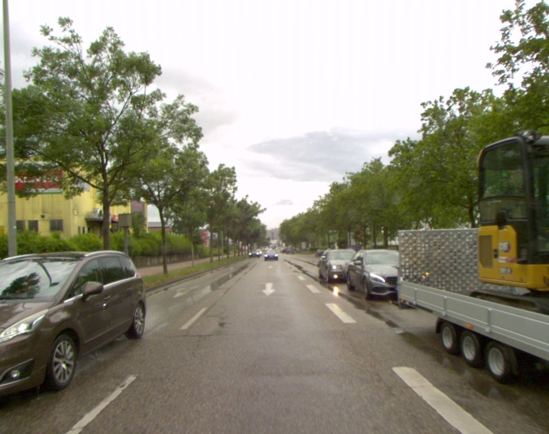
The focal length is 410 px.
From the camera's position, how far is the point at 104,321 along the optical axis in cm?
567

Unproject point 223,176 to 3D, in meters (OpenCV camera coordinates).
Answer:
(-4.88, -3.61, 38.42)

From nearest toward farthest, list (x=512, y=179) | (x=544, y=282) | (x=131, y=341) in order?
1. (x=544, y=282)
2. (x=512, y=179)
3. (x=131, y=341)

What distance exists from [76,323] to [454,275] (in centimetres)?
621

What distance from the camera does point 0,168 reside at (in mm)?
11444

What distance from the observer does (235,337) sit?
24.9 feet

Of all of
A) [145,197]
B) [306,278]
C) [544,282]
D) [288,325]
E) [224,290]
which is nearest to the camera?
[544,282]

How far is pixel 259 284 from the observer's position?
18.4m

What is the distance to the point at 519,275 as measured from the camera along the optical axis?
479 centimetres

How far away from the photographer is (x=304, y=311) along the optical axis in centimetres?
1074

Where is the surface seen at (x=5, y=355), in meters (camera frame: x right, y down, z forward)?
(-2.73, 1.40, 3.93)

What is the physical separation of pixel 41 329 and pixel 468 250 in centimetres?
686

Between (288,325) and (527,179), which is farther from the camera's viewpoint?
(288,325)

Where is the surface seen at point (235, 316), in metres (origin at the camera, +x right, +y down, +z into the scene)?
(-0.98, 2.49, 9.91)

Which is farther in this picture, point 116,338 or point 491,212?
point 116,338

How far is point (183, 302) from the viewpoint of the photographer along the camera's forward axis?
513 inches

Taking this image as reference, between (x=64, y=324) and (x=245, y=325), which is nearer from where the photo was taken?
(x=64, y=324)

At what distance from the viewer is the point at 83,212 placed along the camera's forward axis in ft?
154

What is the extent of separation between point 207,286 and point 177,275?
538 cm

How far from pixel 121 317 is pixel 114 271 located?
0.93 m

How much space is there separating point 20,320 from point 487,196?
5.87m

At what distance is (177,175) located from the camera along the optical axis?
2016cm

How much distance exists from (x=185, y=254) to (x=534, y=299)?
169 ft
